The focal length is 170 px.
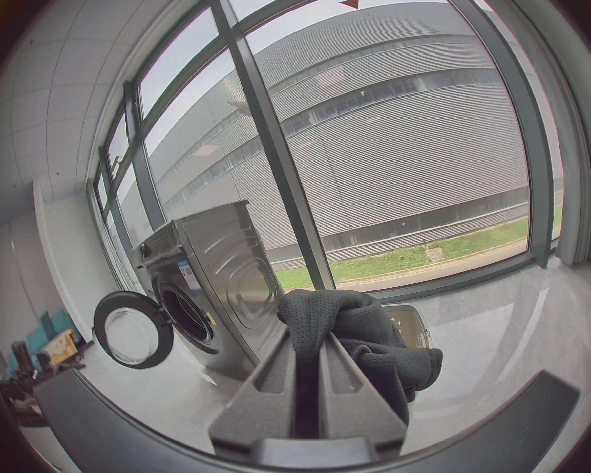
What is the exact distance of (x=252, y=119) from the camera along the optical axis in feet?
3.00

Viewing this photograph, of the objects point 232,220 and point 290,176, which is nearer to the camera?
point 232,220

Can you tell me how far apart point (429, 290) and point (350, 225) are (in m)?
0.61

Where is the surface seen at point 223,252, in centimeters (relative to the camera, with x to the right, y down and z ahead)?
(-26.1, 5.8, 59.2)

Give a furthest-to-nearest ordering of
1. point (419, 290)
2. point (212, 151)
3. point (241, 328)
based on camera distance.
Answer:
point (212, 151), point (419, 290), point (241, 328)

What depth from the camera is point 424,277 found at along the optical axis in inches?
33.40

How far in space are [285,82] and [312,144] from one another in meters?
0.39

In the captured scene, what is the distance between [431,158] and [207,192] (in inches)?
56.94

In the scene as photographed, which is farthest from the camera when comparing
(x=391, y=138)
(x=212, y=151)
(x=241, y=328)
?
(x=212, y=151)

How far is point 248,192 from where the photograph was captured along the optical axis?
1065 millimetres

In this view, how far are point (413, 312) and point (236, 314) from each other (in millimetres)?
588

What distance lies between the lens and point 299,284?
1152 millimetres

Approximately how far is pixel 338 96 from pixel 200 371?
1744mm

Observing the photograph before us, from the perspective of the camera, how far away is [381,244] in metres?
0.88

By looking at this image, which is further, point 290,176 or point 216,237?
point 290,176

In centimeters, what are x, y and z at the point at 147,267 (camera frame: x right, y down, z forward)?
(-65.3, 13.2, 60.5)

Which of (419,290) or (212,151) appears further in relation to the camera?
(212,151)

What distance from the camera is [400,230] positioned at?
2.657 ft

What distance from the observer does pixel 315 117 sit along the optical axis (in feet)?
2.45

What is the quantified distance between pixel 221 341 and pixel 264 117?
101.2 cm

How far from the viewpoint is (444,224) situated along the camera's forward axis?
0.71 m

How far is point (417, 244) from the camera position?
80.0 centimetres

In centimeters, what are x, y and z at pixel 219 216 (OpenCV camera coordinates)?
(-28.6, -7.4, 61.1)
